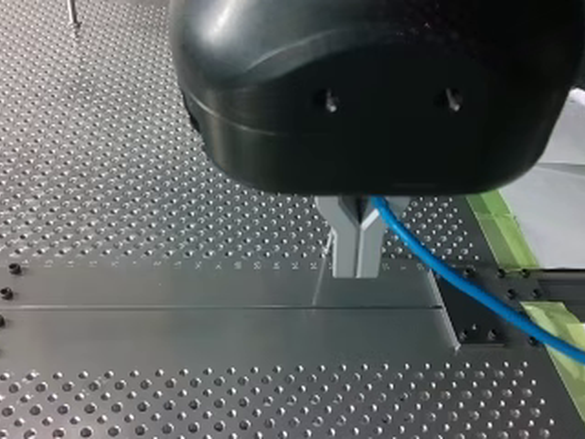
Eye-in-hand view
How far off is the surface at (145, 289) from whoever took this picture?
21.1 in.

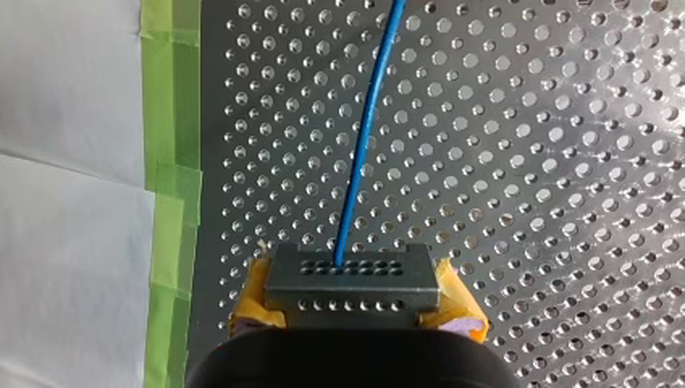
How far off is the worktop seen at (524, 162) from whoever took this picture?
12.6 in.

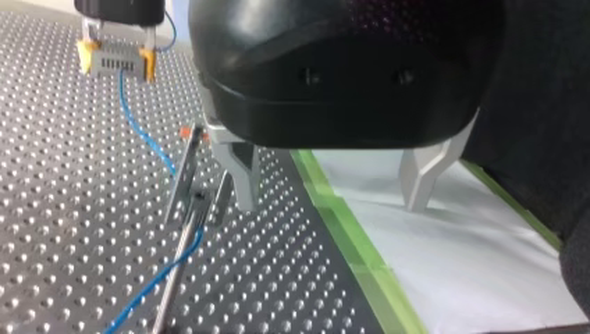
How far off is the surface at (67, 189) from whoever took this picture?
14.9 in.

